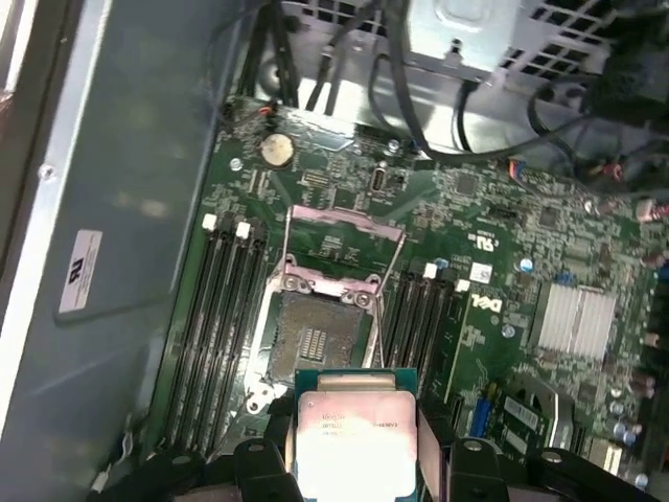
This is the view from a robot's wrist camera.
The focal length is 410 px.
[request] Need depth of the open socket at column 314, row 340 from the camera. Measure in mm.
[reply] 260 millimeters
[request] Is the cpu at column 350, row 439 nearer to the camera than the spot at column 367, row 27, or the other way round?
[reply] the cpu at column 350, row 439
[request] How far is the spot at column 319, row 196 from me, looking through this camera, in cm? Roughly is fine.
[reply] 27 centimeters
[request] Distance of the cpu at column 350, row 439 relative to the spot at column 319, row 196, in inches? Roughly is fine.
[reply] 6 inches
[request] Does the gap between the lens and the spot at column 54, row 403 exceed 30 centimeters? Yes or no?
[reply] no
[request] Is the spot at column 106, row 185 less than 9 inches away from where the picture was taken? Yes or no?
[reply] yes
